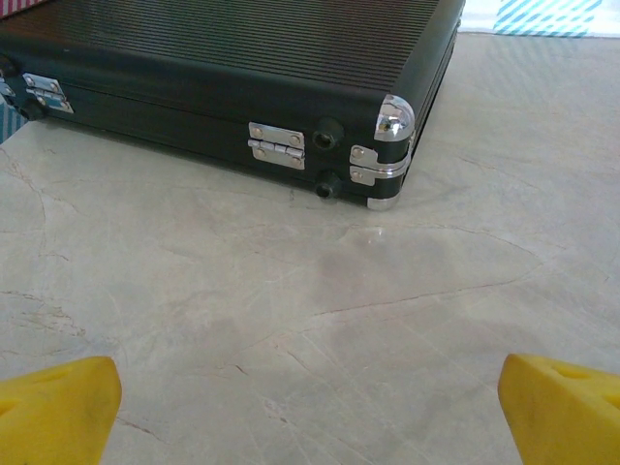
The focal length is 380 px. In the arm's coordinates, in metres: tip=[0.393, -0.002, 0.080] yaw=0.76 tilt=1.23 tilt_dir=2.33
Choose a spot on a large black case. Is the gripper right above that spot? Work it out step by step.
Large black case: pixel (306, 92)
Where the gripper would land: (308, 451)
Error right in the picture ≈ 0.001 m
Error up in the picture ≈ 0.134 m
Picture right, in the arm's axes = (cos(yaw), sin(yaw)) = (cos(0.76), sin(0.76)) = (0.725, 0.689)
Picture up, in the arm's axes = (-sin(yaw), cos(yaw)) = (-0.689, 0.725)
Move = error right * picture right + error up * picture up = 0.001 * (0.725, 0.689) + 0.134 * (-0.689, 0.725) = (-0.092, 0.098) m
Goal = tip + move = (0.393, -0.002) + (-0.092, 0.098) = (0.301, 0.096) m
Length of the move = sqrt((-0.092)^2 + 0.098^2) = 0.134 m
Lined up (within 0.02 m)? 0.134 >= 0.02, so no
